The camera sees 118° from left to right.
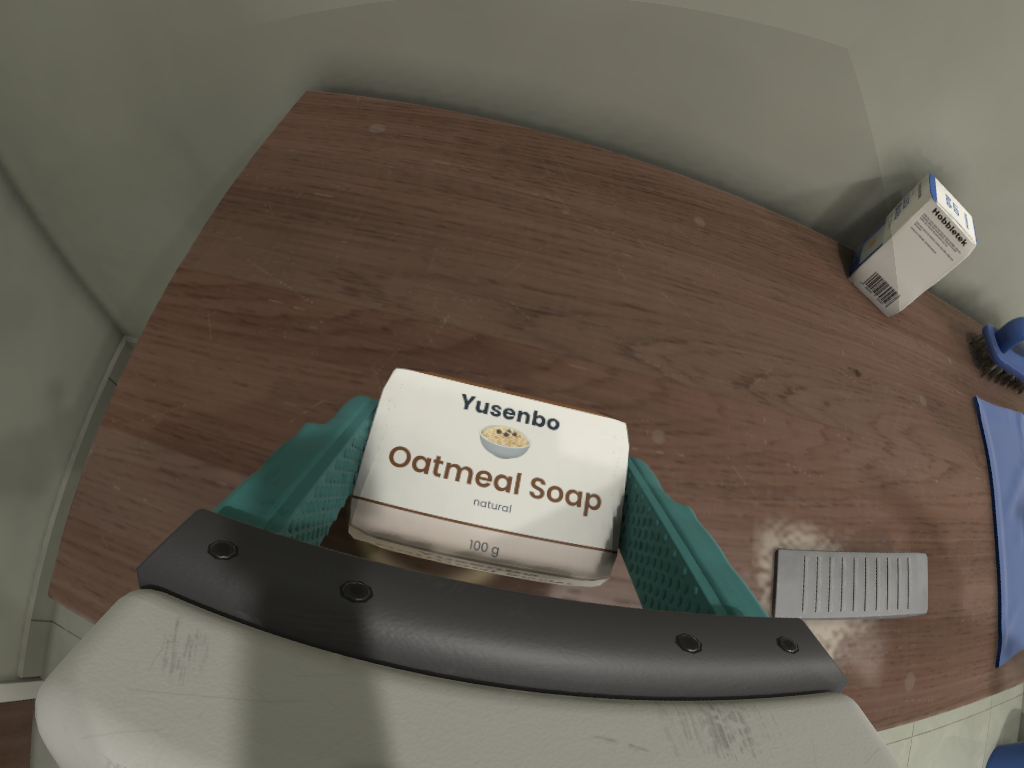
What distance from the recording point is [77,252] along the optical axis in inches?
25.38

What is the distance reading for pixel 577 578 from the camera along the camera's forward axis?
0.15 metres

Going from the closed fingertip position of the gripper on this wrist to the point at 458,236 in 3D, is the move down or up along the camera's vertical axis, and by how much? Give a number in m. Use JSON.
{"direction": "up", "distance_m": 0.121}

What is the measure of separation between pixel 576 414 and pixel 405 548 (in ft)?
0.25

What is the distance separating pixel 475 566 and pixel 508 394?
0.199 feet

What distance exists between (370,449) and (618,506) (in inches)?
3.37

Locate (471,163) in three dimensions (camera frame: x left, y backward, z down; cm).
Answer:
(2.9, -33.6, -16.0)

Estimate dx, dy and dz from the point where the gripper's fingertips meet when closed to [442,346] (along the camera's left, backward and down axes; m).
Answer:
(0.032, -0.085, -0.048)

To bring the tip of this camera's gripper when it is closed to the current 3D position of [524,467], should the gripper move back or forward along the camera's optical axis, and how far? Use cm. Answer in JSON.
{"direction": "back", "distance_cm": 2.0}

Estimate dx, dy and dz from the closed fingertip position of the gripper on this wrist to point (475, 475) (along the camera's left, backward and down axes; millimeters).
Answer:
(6, 24, 2)

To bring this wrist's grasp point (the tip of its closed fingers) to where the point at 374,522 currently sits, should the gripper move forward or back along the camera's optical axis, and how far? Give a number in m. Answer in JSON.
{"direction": "back", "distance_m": 0.037}

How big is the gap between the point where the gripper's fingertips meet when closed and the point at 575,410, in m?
0.04

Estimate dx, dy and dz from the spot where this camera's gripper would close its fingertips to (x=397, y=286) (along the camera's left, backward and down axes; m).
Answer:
(0.061, -0.096, -0.084)

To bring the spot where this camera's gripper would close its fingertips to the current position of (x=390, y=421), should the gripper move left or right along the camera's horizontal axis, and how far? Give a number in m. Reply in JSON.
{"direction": "left", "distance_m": 0.034}

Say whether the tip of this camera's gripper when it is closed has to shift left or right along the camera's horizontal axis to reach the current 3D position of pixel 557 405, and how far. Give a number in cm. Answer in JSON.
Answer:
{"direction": "right", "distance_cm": 2.2}

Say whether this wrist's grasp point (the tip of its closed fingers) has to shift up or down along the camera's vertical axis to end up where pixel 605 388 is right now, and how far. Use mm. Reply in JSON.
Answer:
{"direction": "up", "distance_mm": 25}

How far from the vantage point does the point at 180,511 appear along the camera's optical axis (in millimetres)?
204

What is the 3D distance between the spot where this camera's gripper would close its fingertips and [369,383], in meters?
0.10

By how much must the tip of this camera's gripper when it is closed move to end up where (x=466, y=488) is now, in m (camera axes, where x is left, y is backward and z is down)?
(0.009, 0.026, 0.006)

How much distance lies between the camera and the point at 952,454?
31.5 centimetres
